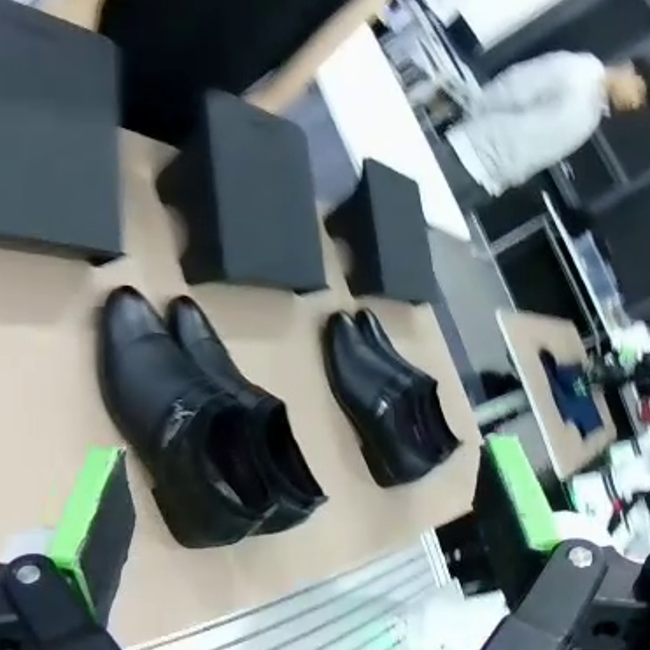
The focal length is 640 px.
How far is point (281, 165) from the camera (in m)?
0.84
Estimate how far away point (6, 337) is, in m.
0.52
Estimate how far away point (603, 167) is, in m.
4.98
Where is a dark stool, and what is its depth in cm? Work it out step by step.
Location: (240, 179)
Edge pixels: (221, 94), (248, 283)
Size in pixels = √((248 − 221)² + (283 − 94)²) = 191 px
Actual size ≈ 23.9 cm
Depth = focal length × actual size ÷ size in pixels = 640 × 23.9 ÷ 191 = 80.1 cm
